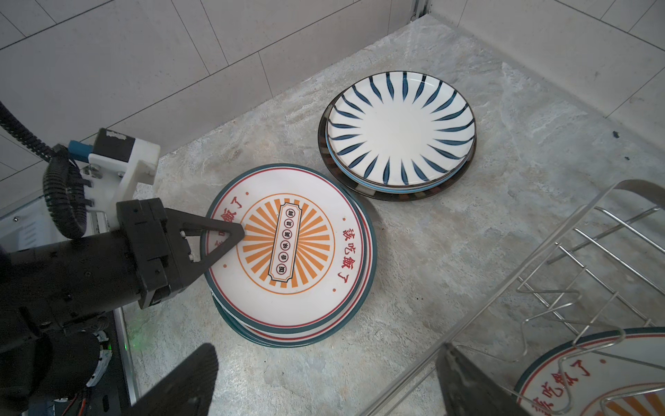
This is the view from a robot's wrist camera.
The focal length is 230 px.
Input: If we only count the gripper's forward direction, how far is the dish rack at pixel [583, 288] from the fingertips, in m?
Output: 0.143 meters
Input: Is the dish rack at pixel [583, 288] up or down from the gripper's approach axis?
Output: down
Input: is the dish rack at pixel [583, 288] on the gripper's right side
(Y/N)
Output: Y
